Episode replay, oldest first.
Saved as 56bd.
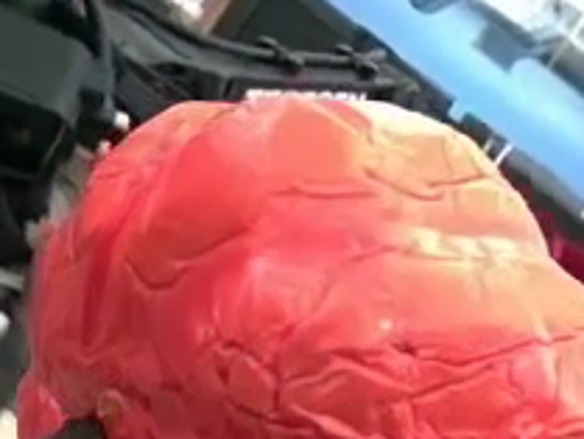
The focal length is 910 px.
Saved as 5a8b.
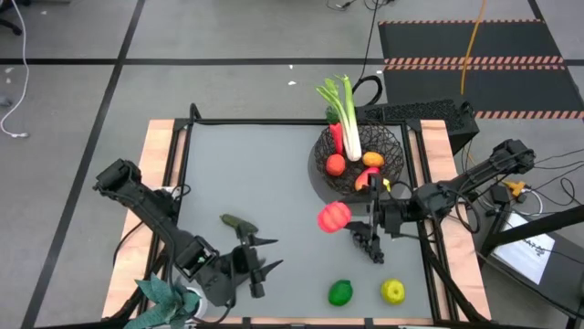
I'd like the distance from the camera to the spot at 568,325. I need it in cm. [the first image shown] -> approx. 9.9cm
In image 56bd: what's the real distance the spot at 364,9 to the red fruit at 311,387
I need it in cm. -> approx. 465.2cm
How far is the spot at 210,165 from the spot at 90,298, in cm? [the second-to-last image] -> approx. 2.1cm
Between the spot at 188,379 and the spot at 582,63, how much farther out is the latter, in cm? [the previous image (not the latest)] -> approx. 447.0cm
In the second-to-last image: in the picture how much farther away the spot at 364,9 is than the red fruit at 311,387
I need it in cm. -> approx. 451.9cm
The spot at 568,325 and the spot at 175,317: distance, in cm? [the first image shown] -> approx. 4.3cm
